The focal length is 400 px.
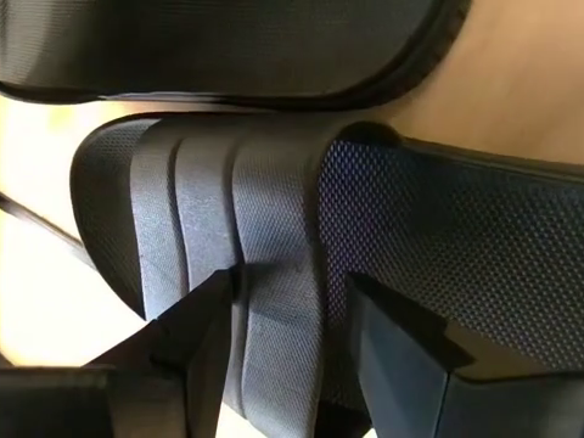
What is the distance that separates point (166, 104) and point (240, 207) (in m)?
0.078

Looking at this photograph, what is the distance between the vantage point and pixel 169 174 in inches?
4.84

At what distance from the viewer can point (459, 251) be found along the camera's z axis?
10.8 centimetres

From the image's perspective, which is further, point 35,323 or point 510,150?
point 35,323

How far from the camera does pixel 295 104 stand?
13.1 cm

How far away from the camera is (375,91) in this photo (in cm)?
12.1

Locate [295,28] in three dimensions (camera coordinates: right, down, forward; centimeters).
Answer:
(0.1, -6.0, 12.4)

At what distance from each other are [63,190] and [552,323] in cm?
23.2

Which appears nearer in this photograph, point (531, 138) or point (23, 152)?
point (531, 138)

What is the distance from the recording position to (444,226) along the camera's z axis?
0.355ft

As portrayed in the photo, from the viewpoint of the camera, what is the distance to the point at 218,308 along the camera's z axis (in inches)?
3.05

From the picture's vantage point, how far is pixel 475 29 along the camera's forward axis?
0.113 meters

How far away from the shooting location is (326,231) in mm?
122

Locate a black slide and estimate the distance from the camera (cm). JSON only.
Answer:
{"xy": [231, 243], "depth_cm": 11.5}

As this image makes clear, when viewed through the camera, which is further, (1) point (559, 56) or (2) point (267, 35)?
(2) point (267, 35)

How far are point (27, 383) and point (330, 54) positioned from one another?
11.5cm

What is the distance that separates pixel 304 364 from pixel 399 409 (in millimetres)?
43

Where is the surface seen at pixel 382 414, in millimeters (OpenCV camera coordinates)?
(18, 39, 80)
